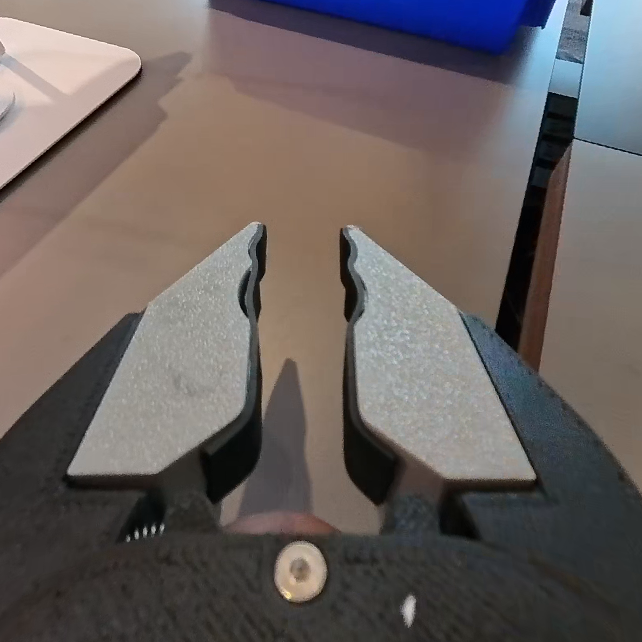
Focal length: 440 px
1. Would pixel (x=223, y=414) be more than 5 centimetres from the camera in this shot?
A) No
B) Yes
B
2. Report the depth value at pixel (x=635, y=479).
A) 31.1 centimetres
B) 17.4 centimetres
B
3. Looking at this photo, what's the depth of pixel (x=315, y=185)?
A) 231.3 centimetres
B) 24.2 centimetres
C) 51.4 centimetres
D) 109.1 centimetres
B
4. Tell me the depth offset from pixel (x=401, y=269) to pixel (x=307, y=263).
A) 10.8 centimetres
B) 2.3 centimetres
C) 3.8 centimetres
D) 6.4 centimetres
A
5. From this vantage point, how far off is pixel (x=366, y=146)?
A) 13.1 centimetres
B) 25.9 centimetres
B
